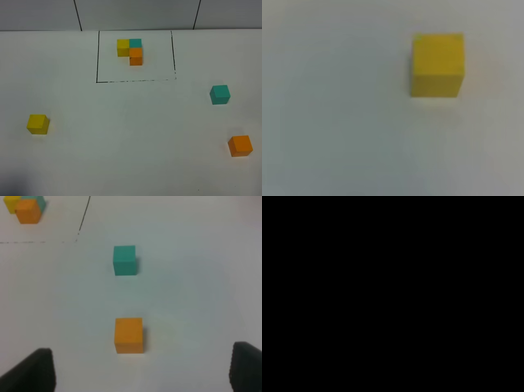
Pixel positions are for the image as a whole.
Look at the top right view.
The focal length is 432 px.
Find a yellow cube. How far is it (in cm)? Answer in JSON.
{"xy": [437, 65], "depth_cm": 35.2}
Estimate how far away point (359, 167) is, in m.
0.368
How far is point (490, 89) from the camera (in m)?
0.388
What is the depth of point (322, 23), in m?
0.434
